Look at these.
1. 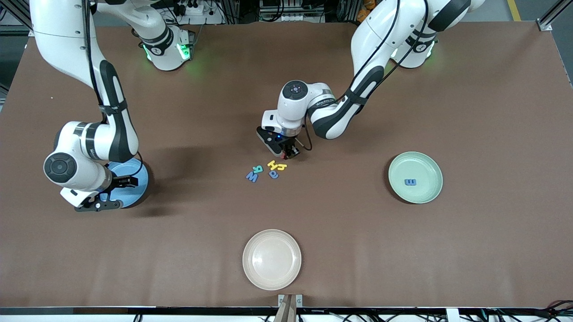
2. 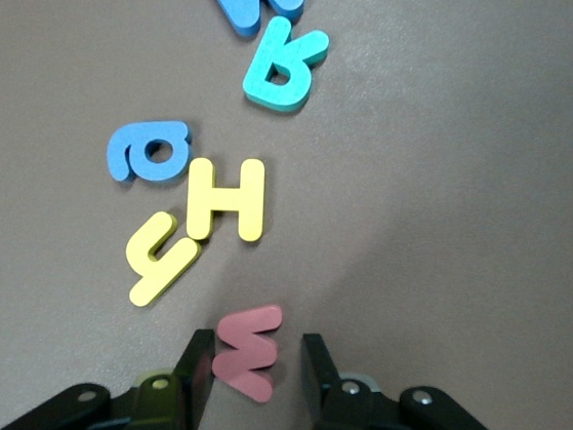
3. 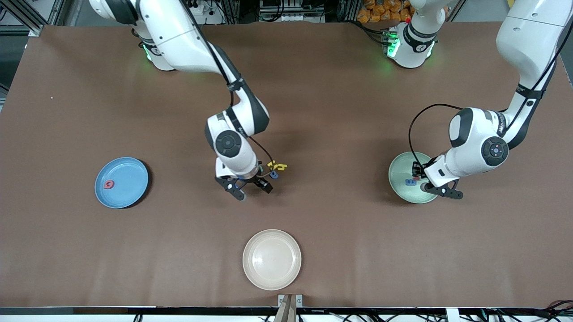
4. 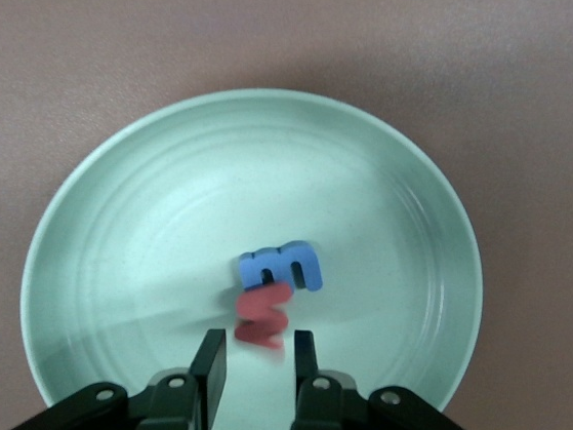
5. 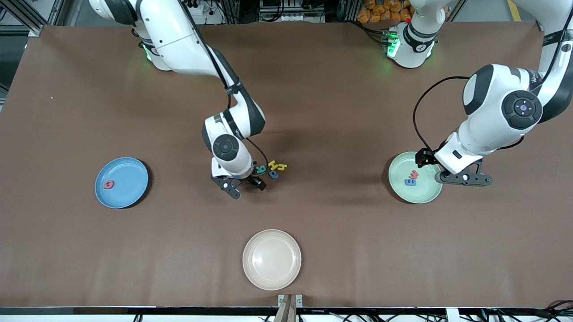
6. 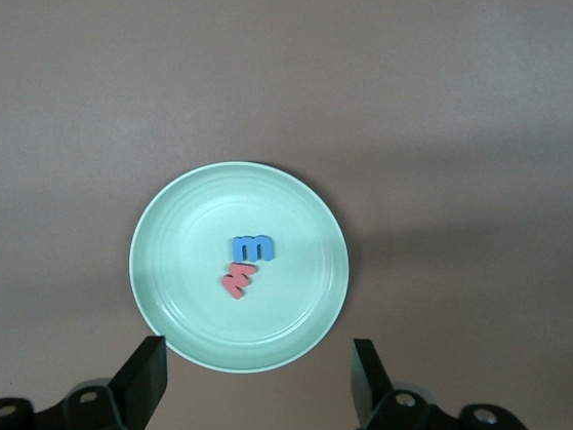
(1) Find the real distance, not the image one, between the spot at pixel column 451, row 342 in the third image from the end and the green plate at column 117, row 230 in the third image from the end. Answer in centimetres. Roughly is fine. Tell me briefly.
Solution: Roughly 17 cm in a straight line.
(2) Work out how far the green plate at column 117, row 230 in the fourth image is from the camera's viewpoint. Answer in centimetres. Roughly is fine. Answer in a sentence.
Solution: The camera is 18 cm from the green plate at column 117, row 230 in the fourth image.
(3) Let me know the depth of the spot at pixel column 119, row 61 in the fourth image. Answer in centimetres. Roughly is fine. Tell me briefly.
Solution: Estimated at 17 cm.
